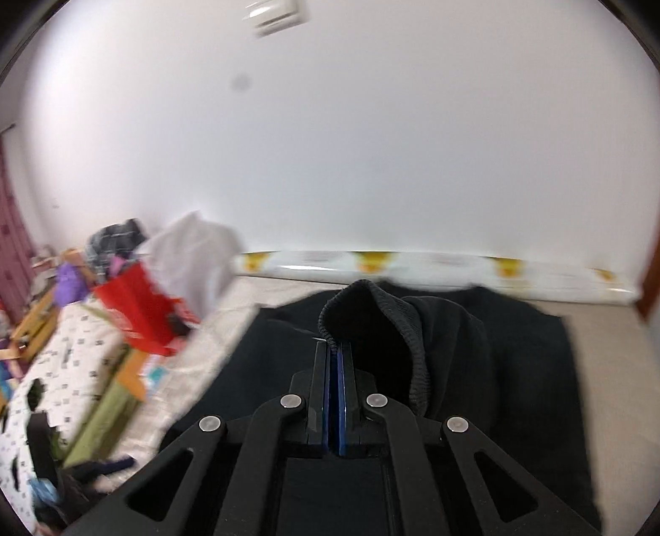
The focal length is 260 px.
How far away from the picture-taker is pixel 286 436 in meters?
0.064

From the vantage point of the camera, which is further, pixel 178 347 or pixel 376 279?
pixel 178 347

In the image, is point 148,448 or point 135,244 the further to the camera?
point 135,244

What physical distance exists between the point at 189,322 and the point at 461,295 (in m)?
0.618

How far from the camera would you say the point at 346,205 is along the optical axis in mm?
448

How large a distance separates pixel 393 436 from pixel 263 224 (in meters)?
0.510

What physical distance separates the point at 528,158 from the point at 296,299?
46.5 cm

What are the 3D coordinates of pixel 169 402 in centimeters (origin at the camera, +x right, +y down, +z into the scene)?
(-24.7, 20.0, 29.9)

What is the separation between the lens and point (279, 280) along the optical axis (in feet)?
1.660

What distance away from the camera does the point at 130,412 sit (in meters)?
0.440

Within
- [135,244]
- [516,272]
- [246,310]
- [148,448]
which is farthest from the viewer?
[135,244]

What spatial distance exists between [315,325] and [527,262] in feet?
1.256

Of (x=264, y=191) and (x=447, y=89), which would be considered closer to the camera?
(x=447, y=89)

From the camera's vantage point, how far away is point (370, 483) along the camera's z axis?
0.188 meters

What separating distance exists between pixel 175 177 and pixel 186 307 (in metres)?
0.316

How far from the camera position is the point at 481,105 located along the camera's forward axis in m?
0.278

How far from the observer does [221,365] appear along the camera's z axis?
0.332 m

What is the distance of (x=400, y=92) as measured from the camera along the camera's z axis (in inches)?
12.28

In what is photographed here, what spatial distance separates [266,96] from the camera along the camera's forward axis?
367 mm

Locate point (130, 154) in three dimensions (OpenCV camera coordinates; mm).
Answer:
(-561, -332, 518)

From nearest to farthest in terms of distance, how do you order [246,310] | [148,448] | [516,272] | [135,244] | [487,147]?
[148,448], [487,147], [516,272], [246,310], [135,244]

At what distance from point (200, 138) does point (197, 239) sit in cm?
22.1

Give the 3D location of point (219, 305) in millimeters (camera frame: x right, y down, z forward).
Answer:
(-217, 72, 474)
